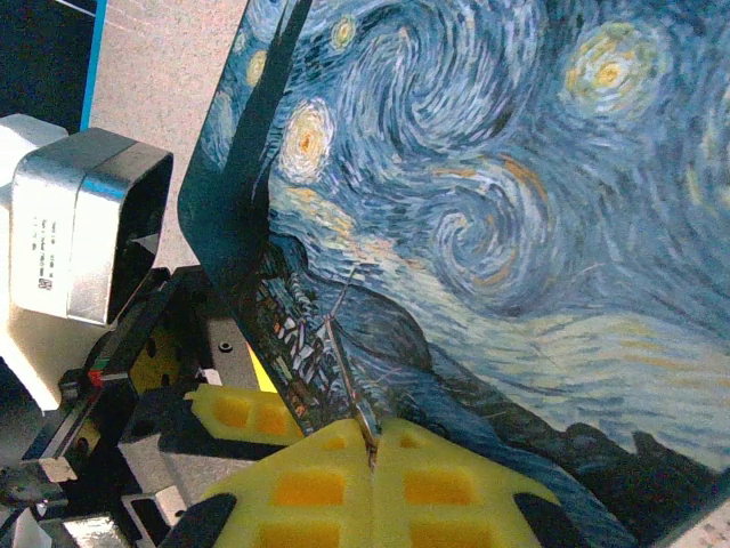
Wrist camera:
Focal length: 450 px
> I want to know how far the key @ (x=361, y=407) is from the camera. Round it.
Approximately 10 centimetres.
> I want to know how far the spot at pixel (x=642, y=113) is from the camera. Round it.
Approximately 7 centimetres.
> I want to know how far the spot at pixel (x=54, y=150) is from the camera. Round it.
Approximately 10 centimetres.
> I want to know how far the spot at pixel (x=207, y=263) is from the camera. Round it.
Approximately 15 centimetres.
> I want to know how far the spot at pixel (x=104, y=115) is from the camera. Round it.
Approximately 49 centimetres.
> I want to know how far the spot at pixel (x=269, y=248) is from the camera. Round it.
Approximately 13 centimetres.
